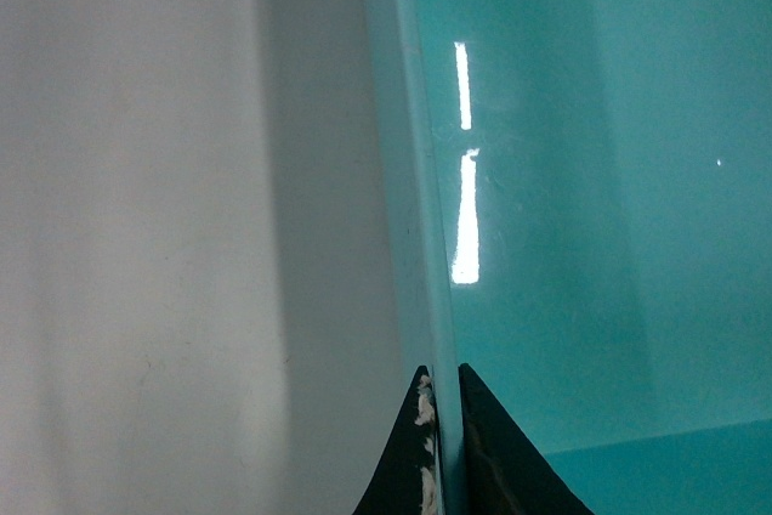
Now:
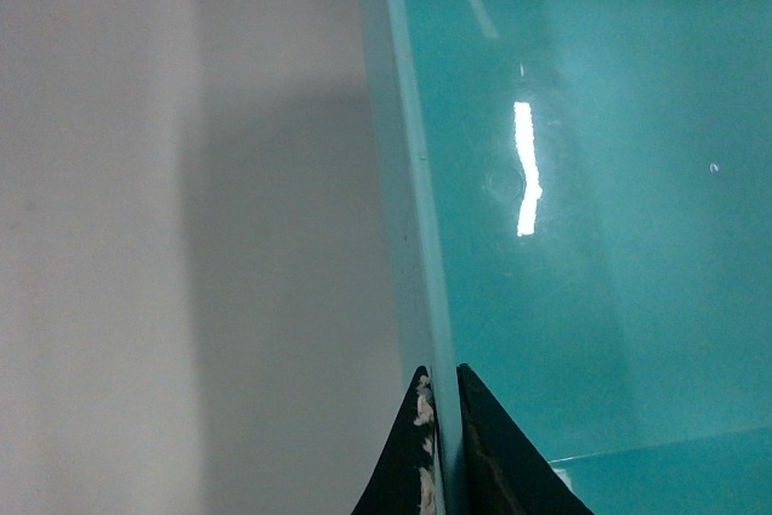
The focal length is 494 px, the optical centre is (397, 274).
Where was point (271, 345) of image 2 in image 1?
[287, 289]
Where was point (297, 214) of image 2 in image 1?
[321, 119]
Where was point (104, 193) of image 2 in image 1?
[66, 85]
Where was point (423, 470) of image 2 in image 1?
on the gripper
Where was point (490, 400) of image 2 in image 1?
on the gripper
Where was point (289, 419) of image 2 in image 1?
[310, 384]
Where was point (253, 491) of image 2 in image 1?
[265, 472]
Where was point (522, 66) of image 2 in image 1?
out of view
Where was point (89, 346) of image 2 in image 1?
[52, 286]
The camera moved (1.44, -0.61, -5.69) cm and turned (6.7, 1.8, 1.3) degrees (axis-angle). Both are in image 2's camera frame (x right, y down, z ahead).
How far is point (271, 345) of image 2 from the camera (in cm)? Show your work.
Same point in image 1: (287, 289)
Lens distortion: small
Without the rotation = (287, 289) rotated by (-6.7, -1.8, -1.3) degrees = (270, 350)
Disparity in y = 350 − 345 = 5 px, too small to triangulate
Depth ≈ 23.5 cm
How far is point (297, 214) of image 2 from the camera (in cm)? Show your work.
Same point in image 1: (321, 119)
Lens distortion: small
Without the rotation = (321, 119) rotated by (-6.7, -1.8, -1.3) degrees = (305, 182)
Disparity in y = 182 − 214 = -32 px
Pixels from centre = 182 − 274 = -92 px
Depth = (focal length × move down − pixels from centre × move ahead) ÷ disparity = (494 × (-0.61) − (-92) × (-5.69)) ÷ (-32) = (-301.34 − 523.48) ÷ (-32) = -824.82 ÷ (-32) = 25.8 cm
